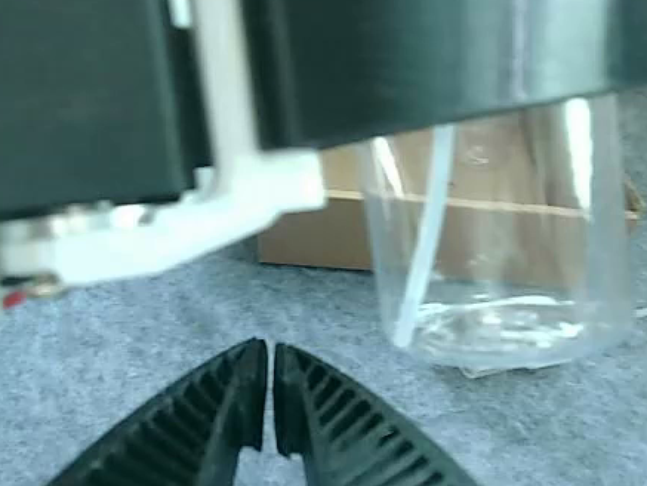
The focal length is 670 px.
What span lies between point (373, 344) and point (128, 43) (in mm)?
210

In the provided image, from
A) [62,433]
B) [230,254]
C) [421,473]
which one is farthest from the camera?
[230,254]

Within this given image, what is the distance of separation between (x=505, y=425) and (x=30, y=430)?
0.535ft

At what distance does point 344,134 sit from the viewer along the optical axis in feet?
0.226

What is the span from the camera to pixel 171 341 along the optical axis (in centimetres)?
25.8

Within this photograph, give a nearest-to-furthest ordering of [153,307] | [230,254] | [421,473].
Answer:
[421,473] < [153,307] < [230,254]

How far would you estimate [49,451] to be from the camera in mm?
221

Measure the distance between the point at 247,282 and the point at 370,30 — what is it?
224mm

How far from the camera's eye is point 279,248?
0.285 meters

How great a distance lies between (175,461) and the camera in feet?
0.315

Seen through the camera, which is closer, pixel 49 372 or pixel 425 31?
pixel 425 31

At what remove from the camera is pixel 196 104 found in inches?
2.79

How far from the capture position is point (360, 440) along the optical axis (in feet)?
0.327

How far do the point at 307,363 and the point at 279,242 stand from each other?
163 mm

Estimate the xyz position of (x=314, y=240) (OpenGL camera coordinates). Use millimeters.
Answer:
(-4, 1, -281)

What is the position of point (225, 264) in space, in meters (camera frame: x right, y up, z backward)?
(-0.043, -0.009, -0.292)

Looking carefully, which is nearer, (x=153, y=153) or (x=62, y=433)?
(x=153, y=153)

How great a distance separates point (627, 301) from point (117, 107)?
271mm

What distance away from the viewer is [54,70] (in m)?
0.063

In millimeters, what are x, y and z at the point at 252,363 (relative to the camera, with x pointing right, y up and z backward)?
(-13, -22, -123)

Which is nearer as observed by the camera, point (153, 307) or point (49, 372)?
point (49, 372)

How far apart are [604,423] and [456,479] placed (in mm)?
174

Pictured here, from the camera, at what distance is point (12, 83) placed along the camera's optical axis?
6.2 centimetres
